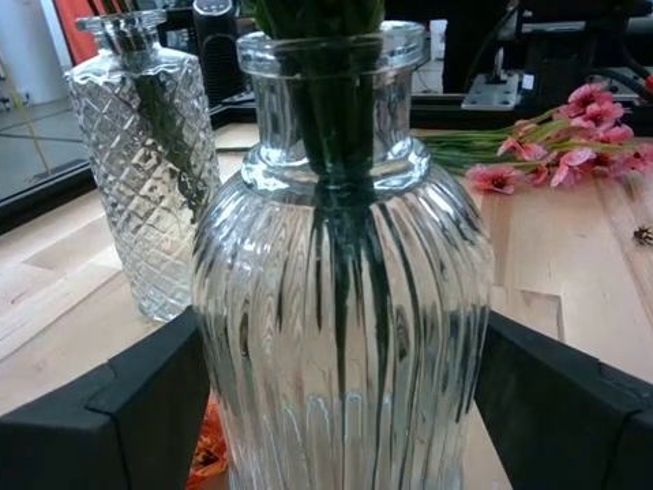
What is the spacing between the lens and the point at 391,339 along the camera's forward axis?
77 millimetres

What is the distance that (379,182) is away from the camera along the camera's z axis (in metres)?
0.08

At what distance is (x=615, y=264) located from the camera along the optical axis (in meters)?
0.23

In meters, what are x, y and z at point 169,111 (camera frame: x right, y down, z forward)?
(-0.063, -0.054, 0.173)

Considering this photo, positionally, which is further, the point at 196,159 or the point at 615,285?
the point at 615,285

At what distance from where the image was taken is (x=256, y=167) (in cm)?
7.9

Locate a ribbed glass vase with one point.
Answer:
(345, 299)

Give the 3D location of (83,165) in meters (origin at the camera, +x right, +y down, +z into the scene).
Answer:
(-0.215, -0.070, 0.377)

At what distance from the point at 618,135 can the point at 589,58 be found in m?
0.14

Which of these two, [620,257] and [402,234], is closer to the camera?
[402,234]

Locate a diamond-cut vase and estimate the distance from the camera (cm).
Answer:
[139,176], 17.9 cm

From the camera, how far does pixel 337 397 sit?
0.262 feet

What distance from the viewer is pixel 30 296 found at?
0.23 meters

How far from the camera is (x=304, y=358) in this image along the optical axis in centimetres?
7.7

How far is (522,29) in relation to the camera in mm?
419

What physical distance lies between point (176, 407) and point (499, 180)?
11.78 inches

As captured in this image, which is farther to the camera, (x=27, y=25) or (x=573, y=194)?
(x=27, y=25)

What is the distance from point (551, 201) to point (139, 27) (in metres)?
0.27

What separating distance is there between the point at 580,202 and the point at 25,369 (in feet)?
1.08
